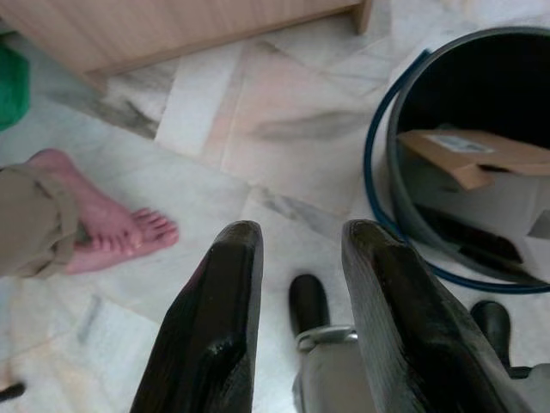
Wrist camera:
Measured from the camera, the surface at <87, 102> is 28.9 inches away.
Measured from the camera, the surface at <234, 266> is 2.7 inches away.
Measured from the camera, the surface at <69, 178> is 22.0 inches away.
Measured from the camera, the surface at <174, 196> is 27.1 inches away.
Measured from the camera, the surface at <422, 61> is 15.8 inches away.
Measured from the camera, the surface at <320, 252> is 25.7 inches away.
